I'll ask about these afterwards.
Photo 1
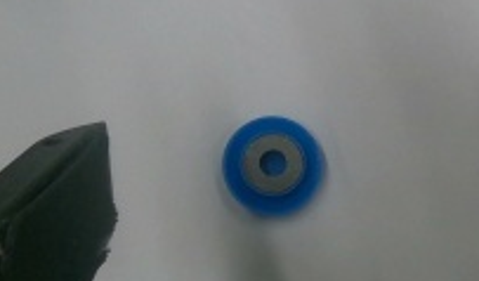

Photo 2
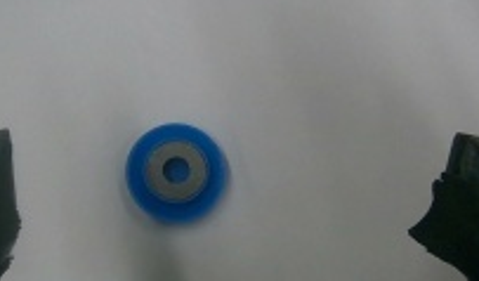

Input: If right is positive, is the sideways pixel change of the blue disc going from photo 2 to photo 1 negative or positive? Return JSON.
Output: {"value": "positive"}
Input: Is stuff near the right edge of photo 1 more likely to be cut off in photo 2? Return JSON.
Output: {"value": "no"}
